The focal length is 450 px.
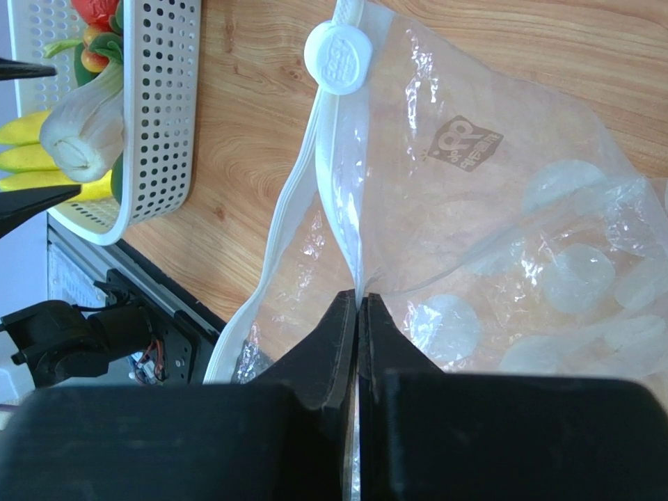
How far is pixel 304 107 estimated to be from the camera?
1.226 ft

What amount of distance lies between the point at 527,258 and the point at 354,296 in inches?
6.63

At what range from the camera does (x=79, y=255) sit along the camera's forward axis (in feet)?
2.298

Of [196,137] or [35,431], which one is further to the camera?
[196,137]

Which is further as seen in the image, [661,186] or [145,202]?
[145,202]

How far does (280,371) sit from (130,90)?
1.195ft

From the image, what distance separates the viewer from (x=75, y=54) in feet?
1.588

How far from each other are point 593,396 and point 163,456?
0.031 m

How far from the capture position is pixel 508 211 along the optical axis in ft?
0.853

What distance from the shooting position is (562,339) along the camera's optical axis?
0.267m

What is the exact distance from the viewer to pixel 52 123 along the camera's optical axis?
1.108 ft

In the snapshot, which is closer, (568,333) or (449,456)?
(449,456)

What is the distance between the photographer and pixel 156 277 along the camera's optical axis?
581 mm

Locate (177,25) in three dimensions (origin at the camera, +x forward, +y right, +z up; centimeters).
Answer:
(40.3, -13.8, 20.0)

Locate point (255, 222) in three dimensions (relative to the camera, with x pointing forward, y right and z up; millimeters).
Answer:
(438, -75, 27)

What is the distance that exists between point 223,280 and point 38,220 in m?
0.458

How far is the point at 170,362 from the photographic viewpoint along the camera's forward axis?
1.874 ft
